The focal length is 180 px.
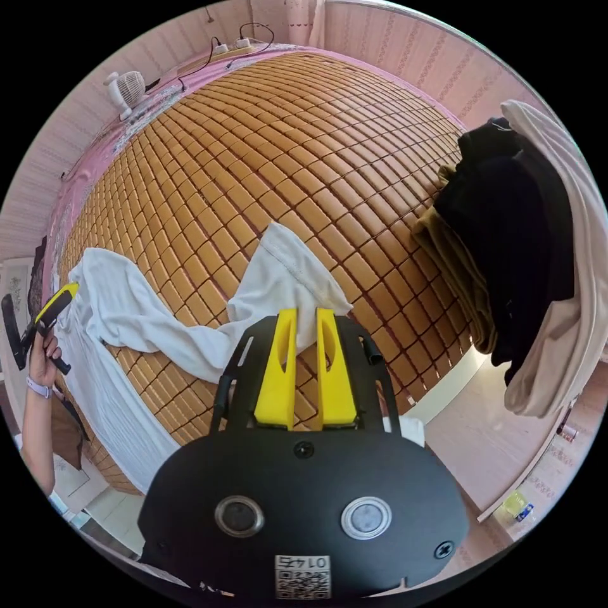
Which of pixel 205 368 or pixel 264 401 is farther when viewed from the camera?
pixel 205 368

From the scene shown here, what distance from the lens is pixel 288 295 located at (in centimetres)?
17.2

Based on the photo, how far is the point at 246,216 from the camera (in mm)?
173

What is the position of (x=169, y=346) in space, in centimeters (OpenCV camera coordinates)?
(-16.2, 4.4, 17.9)

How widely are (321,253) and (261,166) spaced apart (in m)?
0.133

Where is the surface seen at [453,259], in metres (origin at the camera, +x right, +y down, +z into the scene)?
(0.166, -0.055, 0.148)

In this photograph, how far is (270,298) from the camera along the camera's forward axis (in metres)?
0.174

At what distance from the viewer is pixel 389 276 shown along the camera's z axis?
165 millimetres

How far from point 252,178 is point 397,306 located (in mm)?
216

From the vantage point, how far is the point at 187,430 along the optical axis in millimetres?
193

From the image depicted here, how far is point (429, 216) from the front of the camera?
14.0 cm

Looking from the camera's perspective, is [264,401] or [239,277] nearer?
[264,401]

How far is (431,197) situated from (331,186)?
0.432 feet

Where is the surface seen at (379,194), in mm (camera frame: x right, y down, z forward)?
(87, -131, 164)

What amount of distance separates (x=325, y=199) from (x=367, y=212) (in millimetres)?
47

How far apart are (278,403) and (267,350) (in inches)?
1.11

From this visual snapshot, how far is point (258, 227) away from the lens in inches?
6.75

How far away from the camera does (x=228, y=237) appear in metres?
0.175

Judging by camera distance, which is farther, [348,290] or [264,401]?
[348,290]

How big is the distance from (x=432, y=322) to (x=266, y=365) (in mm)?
183

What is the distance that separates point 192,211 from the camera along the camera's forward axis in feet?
0.577
